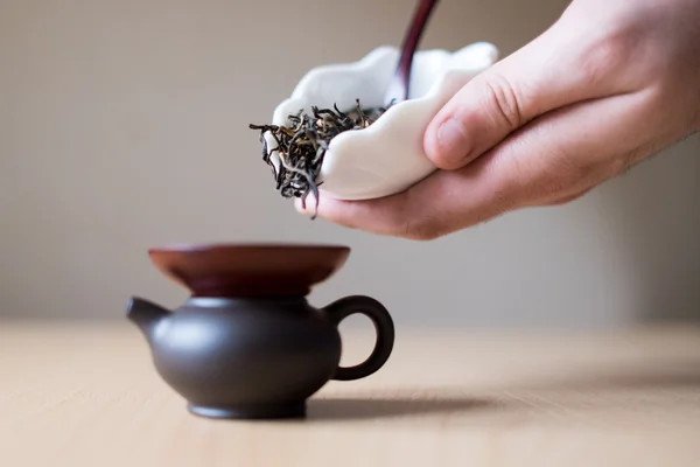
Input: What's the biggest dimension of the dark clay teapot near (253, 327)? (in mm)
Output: 106 mm
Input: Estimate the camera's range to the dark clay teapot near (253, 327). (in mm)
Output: 523 mm
